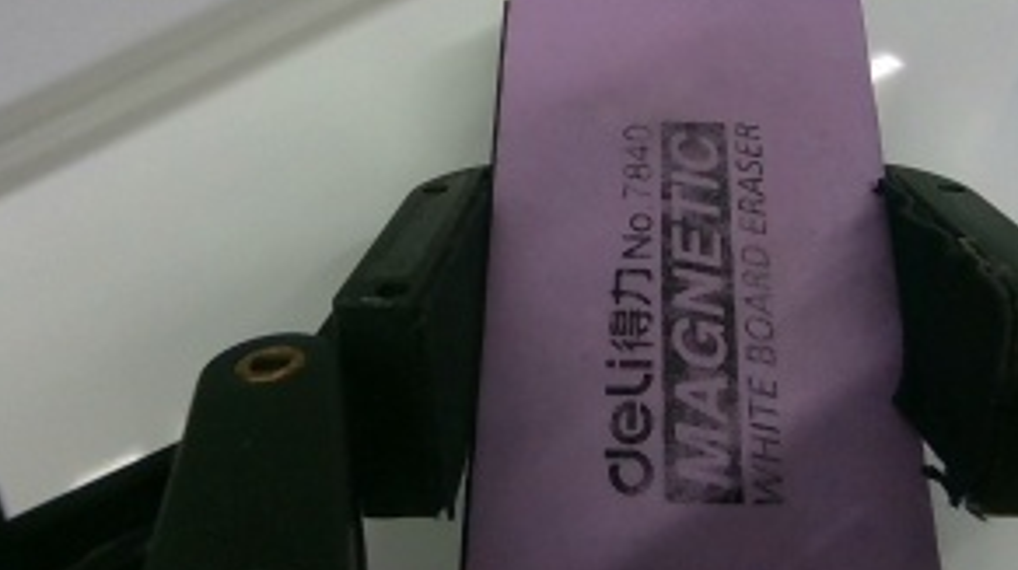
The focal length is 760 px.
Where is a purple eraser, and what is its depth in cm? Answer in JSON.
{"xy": [701, 487], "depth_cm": 7.6}
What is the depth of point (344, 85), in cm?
13.8
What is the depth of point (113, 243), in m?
0.127
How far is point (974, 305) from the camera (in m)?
0.070
